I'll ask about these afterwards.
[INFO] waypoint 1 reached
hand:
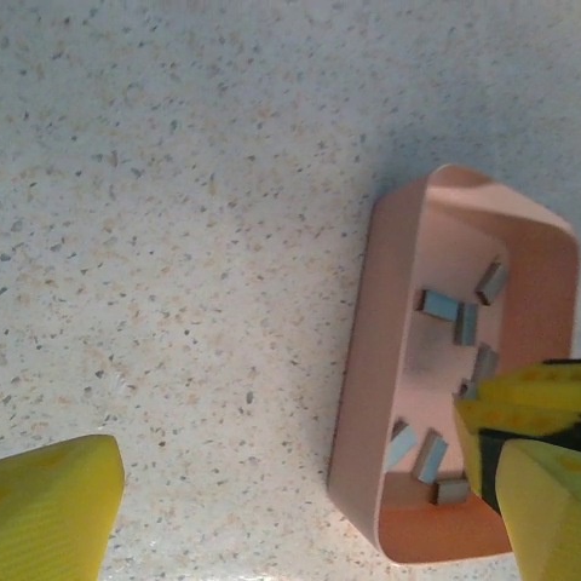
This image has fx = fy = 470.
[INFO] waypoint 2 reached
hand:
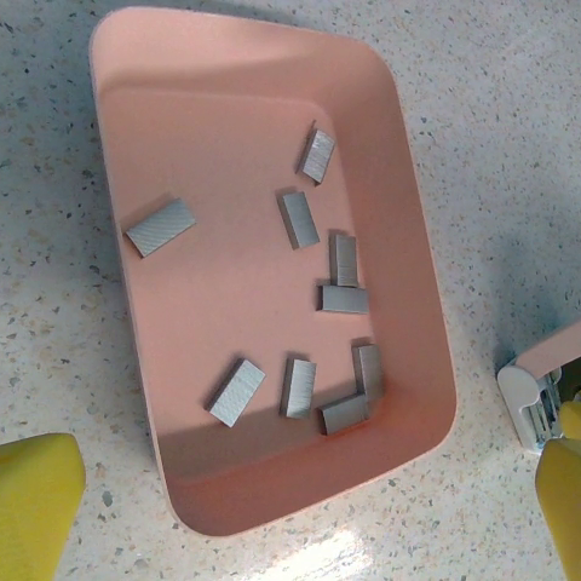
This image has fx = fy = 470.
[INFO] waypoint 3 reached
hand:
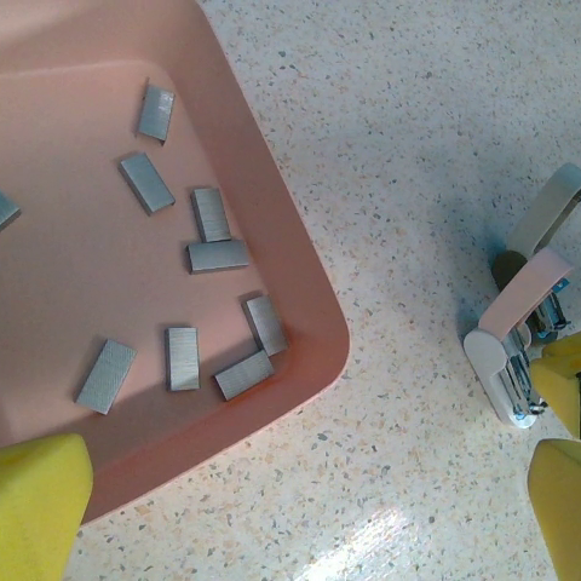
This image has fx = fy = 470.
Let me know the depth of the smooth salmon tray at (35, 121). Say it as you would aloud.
one hundred ninety-five millimetres

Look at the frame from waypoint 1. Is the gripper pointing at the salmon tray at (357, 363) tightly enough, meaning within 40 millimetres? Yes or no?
no

